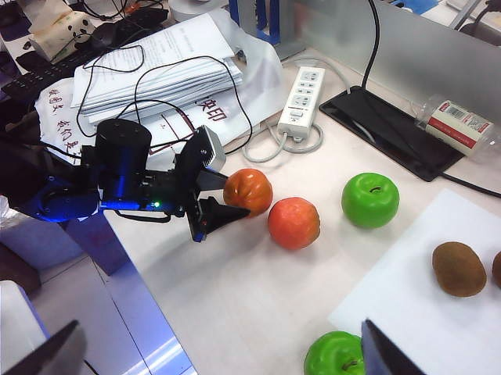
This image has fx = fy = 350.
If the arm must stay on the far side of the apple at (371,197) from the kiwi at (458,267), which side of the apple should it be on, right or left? Left
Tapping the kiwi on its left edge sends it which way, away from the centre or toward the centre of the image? Away from the centre
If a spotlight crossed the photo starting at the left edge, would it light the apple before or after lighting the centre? After
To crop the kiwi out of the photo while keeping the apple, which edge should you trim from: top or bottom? Bottom
